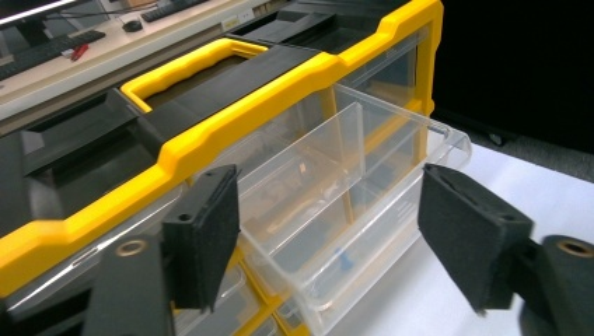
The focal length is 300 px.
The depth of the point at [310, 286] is 115 millimeters.
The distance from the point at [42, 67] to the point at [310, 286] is 1490 millimeters.
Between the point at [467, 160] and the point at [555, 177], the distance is 428 millimeters.
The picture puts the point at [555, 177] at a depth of 456 millimeters.
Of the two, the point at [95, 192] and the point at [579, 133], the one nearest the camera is the point at [95, 192].
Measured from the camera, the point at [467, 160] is 156 millimeters away.
